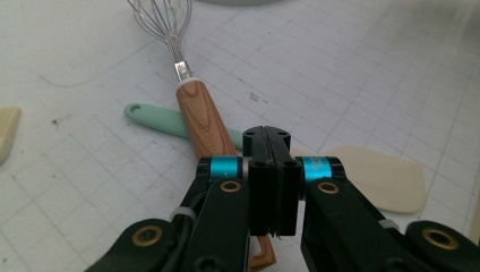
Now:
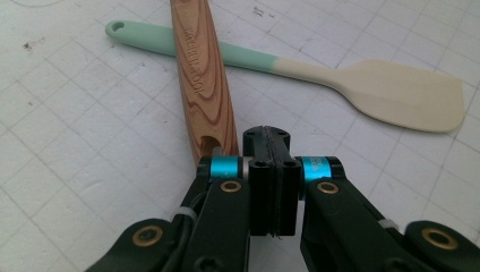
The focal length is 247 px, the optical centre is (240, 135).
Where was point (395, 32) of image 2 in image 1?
[368, 119]
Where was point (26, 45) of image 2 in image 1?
[54, 121]
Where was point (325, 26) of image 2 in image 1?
[310, 112]
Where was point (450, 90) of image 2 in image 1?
[413, 174]
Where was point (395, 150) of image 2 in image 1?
hidden
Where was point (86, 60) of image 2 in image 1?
[105, 137]
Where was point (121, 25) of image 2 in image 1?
[138, 107]
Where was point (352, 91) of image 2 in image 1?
hidden
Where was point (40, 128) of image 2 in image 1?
[60, 200]
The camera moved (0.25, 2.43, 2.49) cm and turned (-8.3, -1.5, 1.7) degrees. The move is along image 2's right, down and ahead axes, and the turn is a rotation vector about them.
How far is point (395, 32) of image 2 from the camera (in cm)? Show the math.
Same point in image 1: (368, 119)
Lens distortion: small
Without the rotation = (368, 119) rotated by (8.3, 1.5, -1.7) degrees = (378, 78)
Shift in y = 78 - 32 = 46 px
Pixels from centre = 78 - 135 = -57 px
Depth = (focal length * move down - pixels from centre * move ahead) / shift = (247 * 2.43 - (-57) * 2.49) / 46 = (600.21 - (-141.93)) / 46 = 742.14 / 46 = 16.1 cm
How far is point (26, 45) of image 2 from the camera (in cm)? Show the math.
Same point in image 1: (54, 121)
Lens distortion: small
Without the rotation = (54, 121) rotated by (8.3, 1.5, -1.7) degrees = (60, 91)
Shift in y = 91 - 45 = 46 px
Pixels from centre = 91 - 135 = -44 px
Depth = (focal length * move down - pixels from centre * move ahead) / shift = (247 * 2.43 - (-44) * 2.49) / 46 = (600.21 - (-109.56)) / 46 = 709.77 / 46 = 15.4 cm
